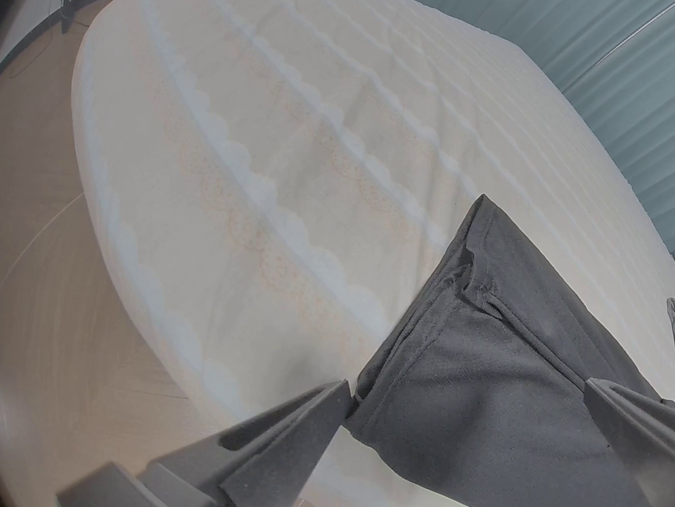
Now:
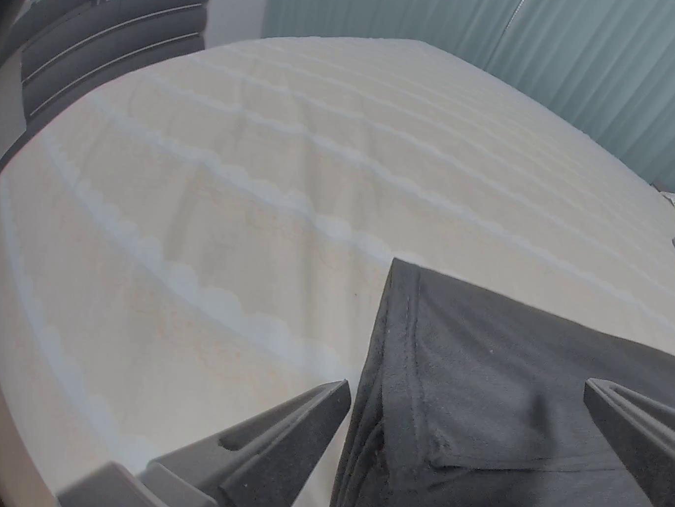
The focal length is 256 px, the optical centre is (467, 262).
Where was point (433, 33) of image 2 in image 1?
[530, 42]
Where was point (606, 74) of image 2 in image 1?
[668, 138]
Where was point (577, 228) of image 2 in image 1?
[593, 243]
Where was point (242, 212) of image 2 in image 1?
[395, 123]
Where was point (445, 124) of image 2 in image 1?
[525, 128]
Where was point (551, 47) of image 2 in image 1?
[629, 96]
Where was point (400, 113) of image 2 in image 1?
[496, 106]
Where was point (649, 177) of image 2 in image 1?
[671, 246]
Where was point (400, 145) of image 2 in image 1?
[493, 130]
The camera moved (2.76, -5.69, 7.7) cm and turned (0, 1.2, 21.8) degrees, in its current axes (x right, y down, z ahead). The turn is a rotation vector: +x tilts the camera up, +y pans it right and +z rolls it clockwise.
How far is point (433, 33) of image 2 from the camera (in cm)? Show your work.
Match in image 1: (530, 42)
Lens distortion: too large to triangulate
Depth by eye: about 111.3 cm
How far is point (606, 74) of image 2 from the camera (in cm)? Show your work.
Match in image 1: (668, 138)
Lens distortion: too large to triangulate
Depth by eye: about 110.2 cm
